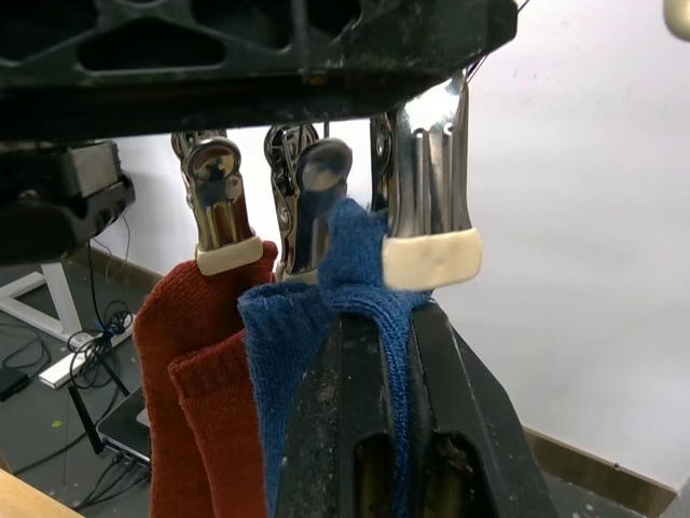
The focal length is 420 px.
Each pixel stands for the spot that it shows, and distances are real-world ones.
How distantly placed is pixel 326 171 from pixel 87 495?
0.99 metres

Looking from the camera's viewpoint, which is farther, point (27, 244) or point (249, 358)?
point (249, 358)

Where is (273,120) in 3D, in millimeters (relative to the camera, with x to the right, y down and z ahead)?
(-12, -21, 65)

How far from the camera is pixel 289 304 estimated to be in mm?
99

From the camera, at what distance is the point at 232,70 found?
0.197ft

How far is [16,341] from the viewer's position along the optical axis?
1.04 m

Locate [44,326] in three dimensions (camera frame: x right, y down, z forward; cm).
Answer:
(-78.4, 17.8, 106.4)

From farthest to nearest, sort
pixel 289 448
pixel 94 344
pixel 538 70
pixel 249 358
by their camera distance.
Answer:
pixel 94 344 > pixel 538 70 > pixel 249 358 > pixel 289 448

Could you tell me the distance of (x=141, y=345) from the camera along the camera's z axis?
0.426ft

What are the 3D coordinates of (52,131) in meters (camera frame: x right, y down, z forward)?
(-0.046, -0.020, 0.064)

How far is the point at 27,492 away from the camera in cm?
23.8

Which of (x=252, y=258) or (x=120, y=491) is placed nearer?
(x=252, y=258)

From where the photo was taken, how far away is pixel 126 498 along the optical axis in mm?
812

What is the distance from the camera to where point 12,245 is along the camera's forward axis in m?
0.07

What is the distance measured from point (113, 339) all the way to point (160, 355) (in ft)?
3.47

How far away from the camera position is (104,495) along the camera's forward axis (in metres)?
0.81

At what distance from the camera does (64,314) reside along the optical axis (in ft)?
3.36

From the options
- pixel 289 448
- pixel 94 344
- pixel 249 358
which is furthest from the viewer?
pixel 94 344

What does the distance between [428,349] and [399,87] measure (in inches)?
1.70

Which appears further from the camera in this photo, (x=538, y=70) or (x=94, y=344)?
(x=94, y=344)

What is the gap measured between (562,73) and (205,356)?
0.74 m

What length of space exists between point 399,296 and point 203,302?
7.9cm
